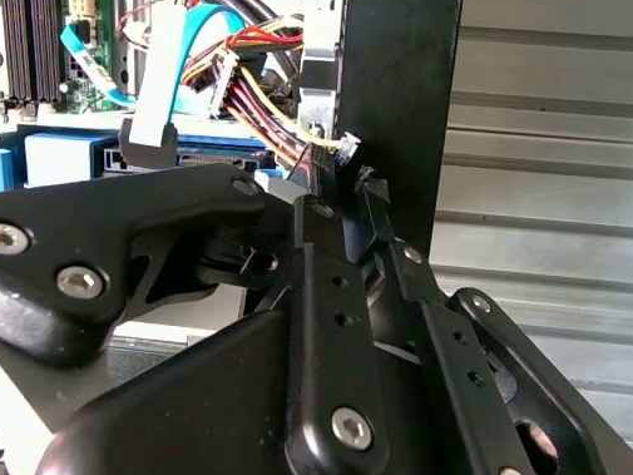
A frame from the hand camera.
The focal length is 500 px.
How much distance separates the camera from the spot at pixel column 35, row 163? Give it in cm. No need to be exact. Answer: 19 cm
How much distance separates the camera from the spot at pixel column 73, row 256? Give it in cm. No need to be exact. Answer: 7 cm
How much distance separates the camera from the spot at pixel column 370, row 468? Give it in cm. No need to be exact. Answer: 6 cm
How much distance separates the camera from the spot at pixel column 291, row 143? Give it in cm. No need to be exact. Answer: 17 cm
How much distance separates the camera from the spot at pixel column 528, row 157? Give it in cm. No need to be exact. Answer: 34 cm
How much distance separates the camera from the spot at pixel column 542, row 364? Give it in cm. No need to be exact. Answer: 11 cm
